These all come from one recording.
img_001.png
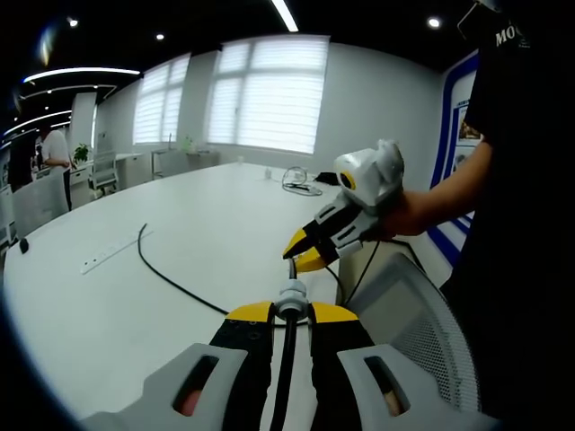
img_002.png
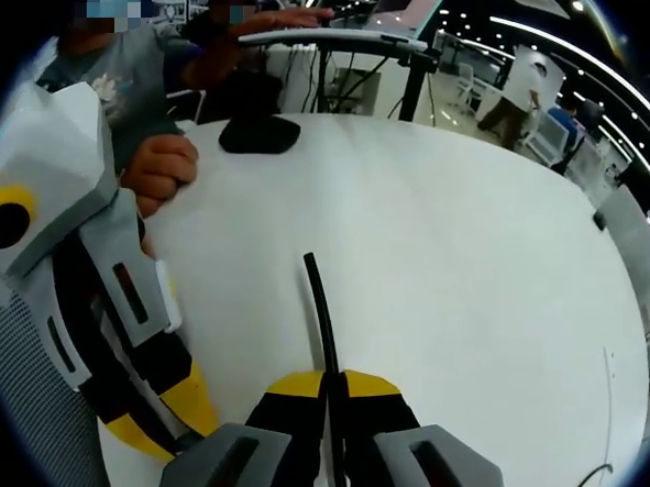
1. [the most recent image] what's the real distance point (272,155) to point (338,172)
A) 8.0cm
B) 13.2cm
A
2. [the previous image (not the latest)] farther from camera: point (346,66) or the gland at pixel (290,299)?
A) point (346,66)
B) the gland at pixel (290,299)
A
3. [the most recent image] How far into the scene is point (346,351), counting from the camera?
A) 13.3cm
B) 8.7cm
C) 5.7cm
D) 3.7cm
A
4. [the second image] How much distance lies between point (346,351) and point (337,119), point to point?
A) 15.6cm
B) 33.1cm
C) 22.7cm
B
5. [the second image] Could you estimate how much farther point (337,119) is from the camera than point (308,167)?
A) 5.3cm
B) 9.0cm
B
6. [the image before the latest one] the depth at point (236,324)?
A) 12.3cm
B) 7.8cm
B
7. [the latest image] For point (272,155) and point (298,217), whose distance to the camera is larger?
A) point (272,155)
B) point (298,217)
A
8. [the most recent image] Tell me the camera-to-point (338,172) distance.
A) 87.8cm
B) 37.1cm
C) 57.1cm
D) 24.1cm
D
